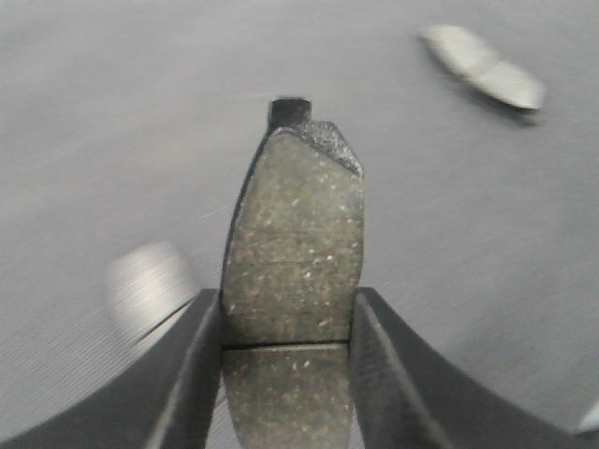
how far away is the point at (x=416, y=430) from the camera in this shot
Answer:
About 0.073 meters
Of the two, the point at (x=362, y=294) and the point at (x=531, y=52), which is closest to the camera?
Answer:
The point at (x=362, y=294)
When you look at this photo, can you tell me which of the two, the point at (x=487, y=120) or the point at (x=346, y=175), is positioned farther away from the camera that took it?
Answer:
The point at (x=487, y=120)
What's the depth of the point at (x=491, y=146) in this frame?
Answer:
About 0.337 meters
